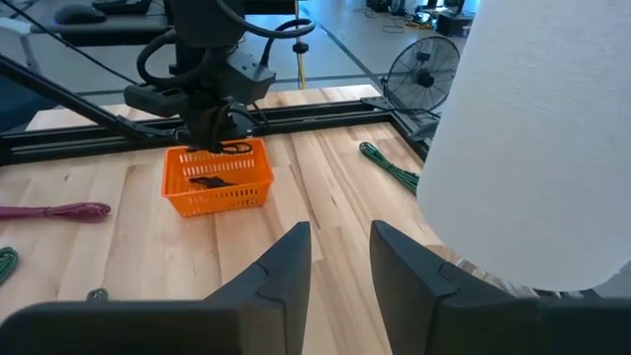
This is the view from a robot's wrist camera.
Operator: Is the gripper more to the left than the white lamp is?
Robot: yep
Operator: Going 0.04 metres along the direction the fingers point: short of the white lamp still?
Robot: yep
